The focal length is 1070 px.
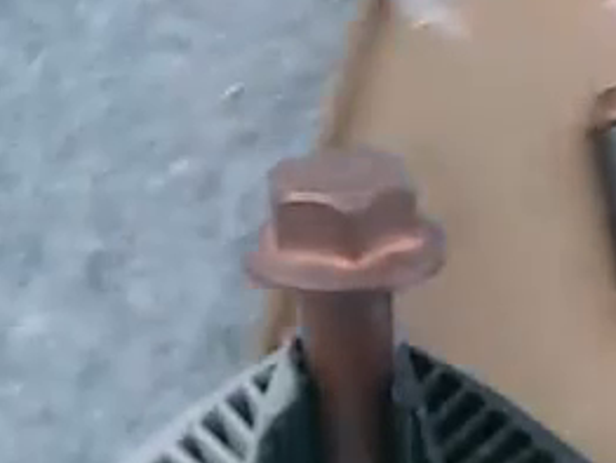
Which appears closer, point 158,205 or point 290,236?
point 290,236

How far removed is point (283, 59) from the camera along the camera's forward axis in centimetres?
25.8

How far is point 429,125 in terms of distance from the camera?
0.863ft

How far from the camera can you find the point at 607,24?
28.0 centimetres

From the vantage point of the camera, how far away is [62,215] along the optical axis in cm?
23.7

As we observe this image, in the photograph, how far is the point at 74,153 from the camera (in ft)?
0.79

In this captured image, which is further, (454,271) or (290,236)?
(454,271)

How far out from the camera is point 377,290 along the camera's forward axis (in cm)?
11.0

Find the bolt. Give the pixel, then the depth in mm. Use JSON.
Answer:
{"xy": [346, 236], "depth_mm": 106}

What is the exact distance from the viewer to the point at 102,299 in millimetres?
232

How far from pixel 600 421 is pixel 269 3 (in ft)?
0.42

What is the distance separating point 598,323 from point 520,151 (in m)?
0.05

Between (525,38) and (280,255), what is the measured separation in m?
0.18

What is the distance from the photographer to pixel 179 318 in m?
0.23

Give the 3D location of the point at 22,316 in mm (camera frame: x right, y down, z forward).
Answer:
(-58, 17, 228)

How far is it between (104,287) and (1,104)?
46 mm

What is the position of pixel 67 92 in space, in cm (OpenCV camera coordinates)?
(-5.3, -3.1, 24.5)
